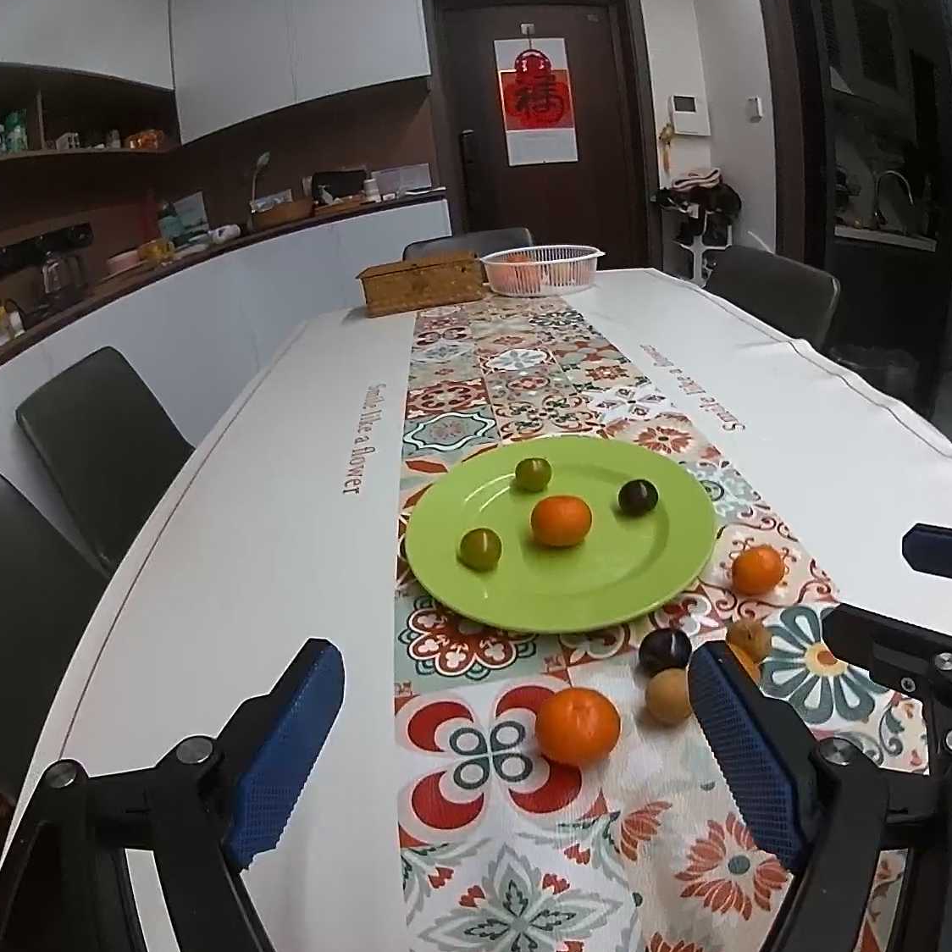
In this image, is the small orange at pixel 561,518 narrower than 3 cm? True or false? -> false
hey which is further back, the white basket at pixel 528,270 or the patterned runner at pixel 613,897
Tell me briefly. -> The white basket is farther.
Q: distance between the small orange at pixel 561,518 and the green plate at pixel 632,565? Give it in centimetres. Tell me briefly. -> The distance is about 5.7 cm.
